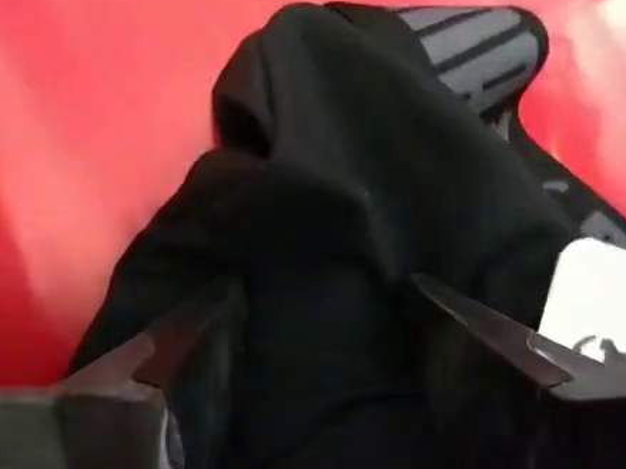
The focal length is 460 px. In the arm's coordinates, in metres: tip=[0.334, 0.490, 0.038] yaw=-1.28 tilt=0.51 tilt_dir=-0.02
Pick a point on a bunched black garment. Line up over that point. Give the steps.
Bunched black garment: at (360, 213)
Where the gripper would land: (320, 297)
Gap right in the picture ≈ 0.006 m
Gap up in the picture ≈ 0.018 m
Picture right, in the arm's axes = (cos(yaw), sin(yaw)) = (cos(-1.28), sin(-1.28)) = (0.287, -0.958)
Picture up, in the arm's axes = (-sin(yaw), cos(yaw)) = (0.958, 0.287)
Move = gap right · picture right + gap up · picture up = 0.006 · (0.287, -0.958) + 0.018 · (0.958, 0.287) = (0.019, -0.001) m
Goal = tip + move = (0.334, 0.490) + (0.019, -0.001) = (0.353, 0.489) m
Distance to move = √(0.019² + (-0.001)²) = 0.019 m
Lined up already (within 0.02 m)? 0.019 < 0.02, so yes
